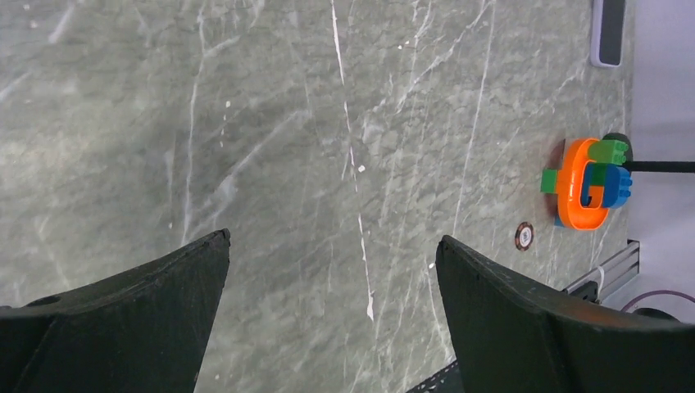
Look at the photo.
**Question:** What's the depth to the spot at pixel (595, 152)?
Options: 24.8 cm | 48.3 cm
**Answer:** 48.3 cm

**Question:** What's the depth to the spot at pixel (223, 147)?
Options: 25.8 cm | 44.8 cm | 14.9 cm | 77.7 cm
**Answer:** 25.8 cm

**Question:** What's the depth to the spot at pixel (504, 79)?
Options: 42.1 cm | 21.0 cm
**Answer:** 42.1 cm

**Question:** What's the depth to the spot at pixel (341, 24)?
Options: 47.8 cm | 29.8 cm
**Answer:** 29.8 cm

**Question:** What's the depth to the spot at pixel (273, 204)?
Options: 17.6 cm | 72.9 cm | 45.4 cm | 28.3 cm
**Answer:** 28.3 cm

**Question:** What's the depth to the spot at pixel (76, 158)?
Options: 11.8 cm | 21.3 cm
**Answer:** 21.3 cm

**Question:** What distance is there between the spot at pixel (572, 39) and the spot at pixel (76, 158)?
Options: 99.7 cm | 59.0 cm | 35.0 cm | 168.3 cm
**Answer:** 59.0 cm

